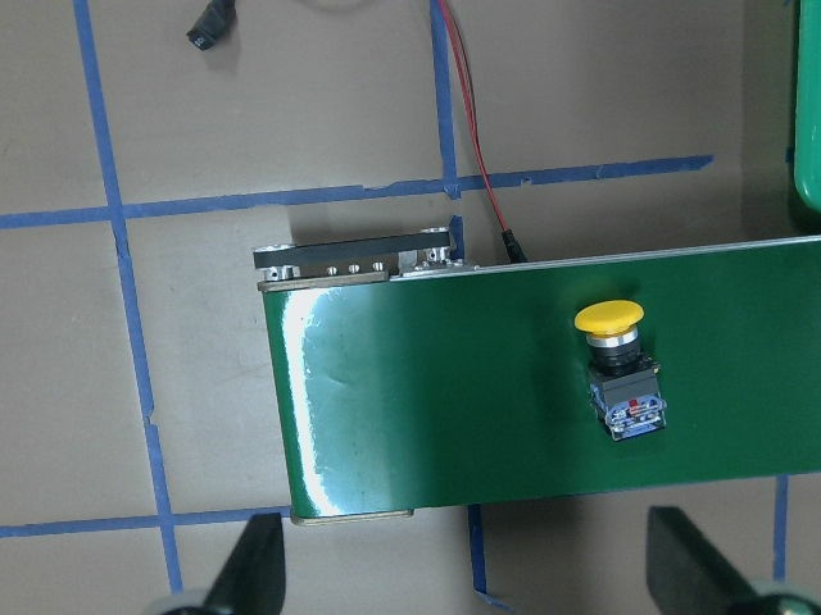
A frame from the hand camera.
- Which direction along each gripper axis, and how far, to get the fingertips on the yellow button, in mm?
- 97 mm to the right, then 31 mm up, then 189 mm forward.
